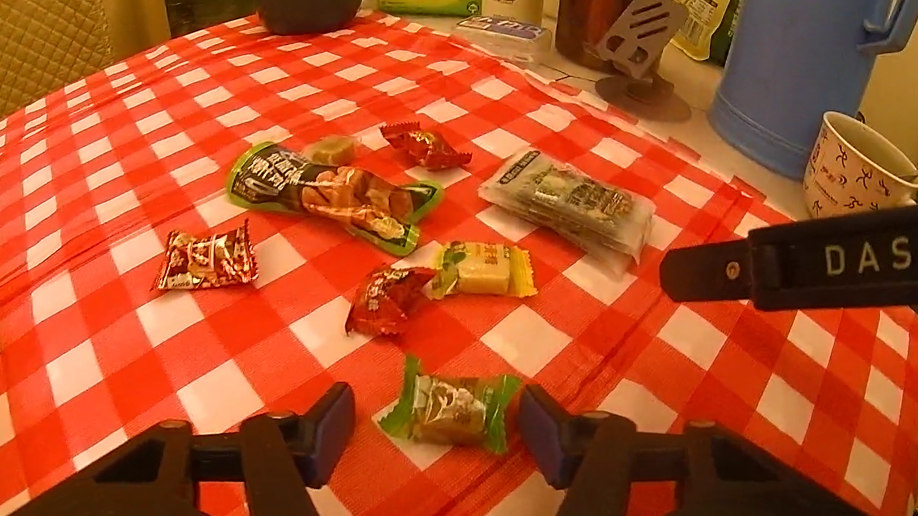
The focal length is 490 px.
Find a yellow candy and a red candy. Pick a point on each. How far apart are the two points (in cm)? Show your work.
Yellow candy: pixel (483, 268), depth ≈ 20.9 cm
Red candy: pixel (385, 299), depth ≈ 18.8 cm
Gap across the image ≈ 4.1 cm
Depth gap = 20.9 − 18.8 = 2.1 cm
Distance = √(gap across the image² + depth gap²) = √(4.1² + 2.1²) = 4.6 cm
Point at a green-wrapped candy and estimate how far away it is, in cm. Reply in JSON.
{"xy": [453, 417], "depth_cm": 15.6}
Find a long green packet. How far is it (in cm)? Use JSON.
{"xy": [333, 193], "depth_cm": 22.9}
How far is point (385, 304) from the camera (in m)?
0.189
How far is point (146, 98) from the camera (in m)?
0.369
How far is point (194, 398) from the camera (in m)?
0.169
